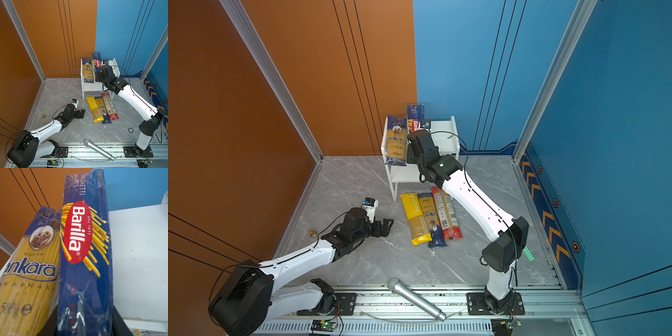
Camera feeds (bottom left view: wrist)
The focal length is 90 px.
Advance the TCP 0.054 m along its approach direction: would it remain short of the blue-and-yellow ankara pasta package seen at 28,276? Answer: no
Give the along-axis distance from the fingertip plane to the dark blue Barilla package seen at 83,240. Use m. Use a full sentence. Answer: Moving straight along its axis, the tool tip reaches the level of the dark blue Barilla package seen at 83,240 after 0.012 m.
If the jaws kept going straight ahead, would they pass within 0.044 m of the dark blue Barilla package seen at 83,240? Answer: no
